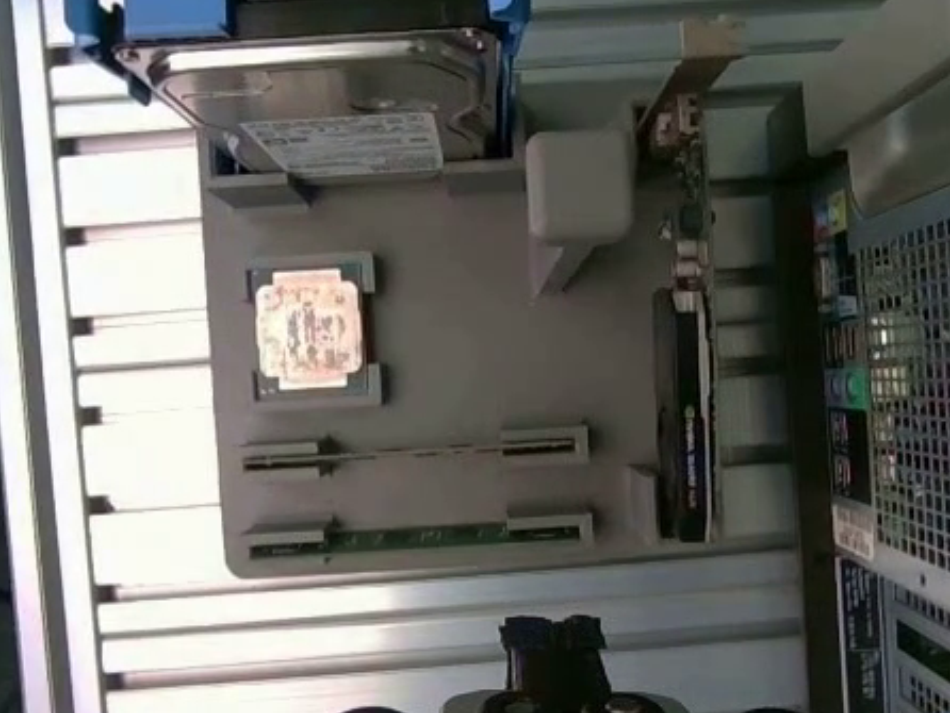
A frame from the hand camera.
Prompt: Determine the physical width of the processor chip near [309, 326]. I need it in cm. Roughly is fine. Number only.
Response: 4

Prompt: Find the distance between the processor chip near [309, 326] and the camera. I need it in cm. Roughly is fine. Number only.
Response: 35

